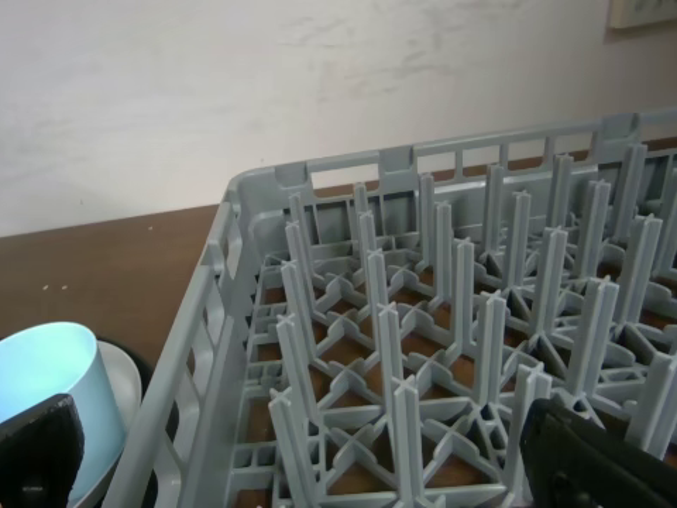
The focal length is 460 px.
depth reading for the point at [626, 220]: 0.397 m
the blue cup at [26, 388] compared to the point at [165, 151], nearer: the blue cup at [26, 388]
the point at [626, 220] distance from the blue cup at [26, 388]: 0.461 m
viewer distance to the point at [392, 112]: 0.589 m
the point at [440, 422] distance from viewpoint: 0.257 m
